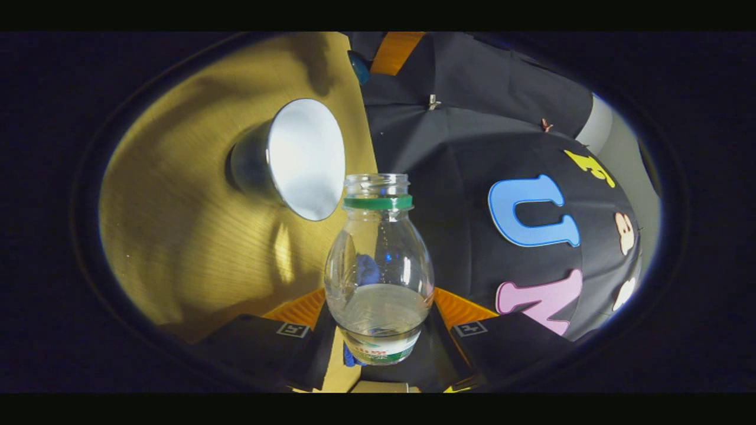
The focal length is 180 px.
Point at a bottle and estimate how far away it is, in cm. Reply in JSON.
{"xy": [379, 269], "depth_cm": 8.9}
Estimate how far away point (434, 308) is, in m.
0.102
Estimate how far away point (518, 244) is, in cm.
39.9
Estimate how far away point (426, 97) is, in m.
0.455
